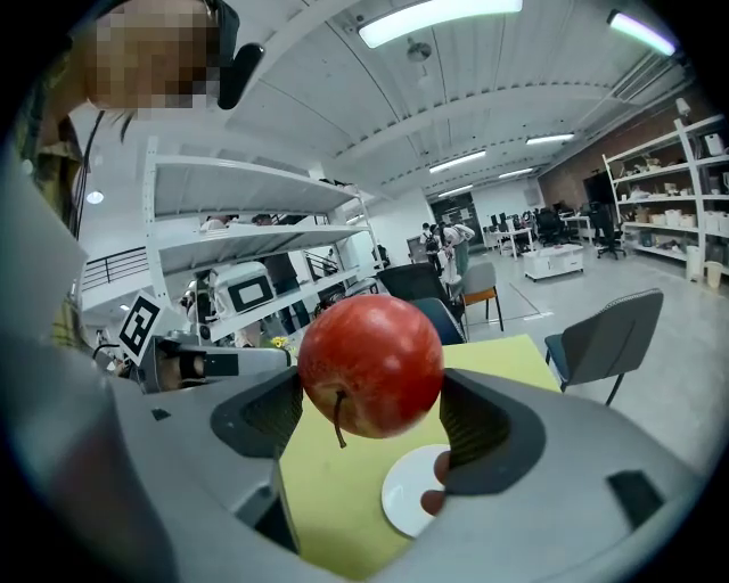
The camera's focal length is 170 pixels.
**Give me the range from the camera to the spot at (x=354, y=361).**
About 6.4cm.

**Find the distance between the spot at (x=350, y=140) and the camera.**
About 220.1cm.

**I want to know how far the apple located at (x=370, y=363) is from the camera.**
About 6.3cm.

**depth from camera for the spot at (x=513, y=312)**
About 175.3cm.

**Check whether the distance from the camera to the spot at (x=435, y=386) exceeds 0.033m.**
Yes.

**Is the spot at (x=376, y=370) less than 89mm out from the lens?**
Yes.

